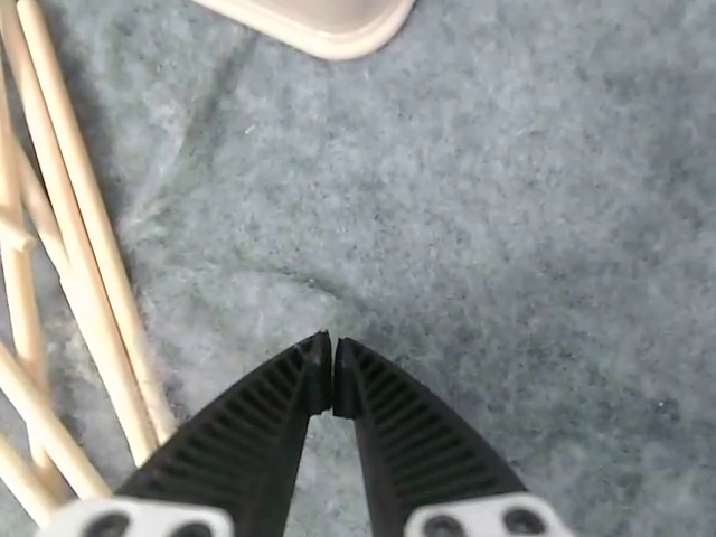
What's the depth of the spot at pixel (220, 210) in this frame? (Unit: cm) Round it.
13 centimeters

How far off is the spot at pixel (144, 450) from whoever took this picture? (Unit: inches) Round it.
5 inches

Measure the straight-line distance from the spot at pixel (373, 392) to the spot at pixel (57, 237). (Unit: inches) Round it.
4 inches

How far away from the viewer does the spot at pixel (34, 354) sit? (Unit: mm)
130 millimeters

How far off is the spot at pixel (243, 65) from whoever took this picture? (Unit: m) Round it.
0.14 meters

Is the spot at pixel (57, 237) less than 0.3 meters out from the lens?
yes

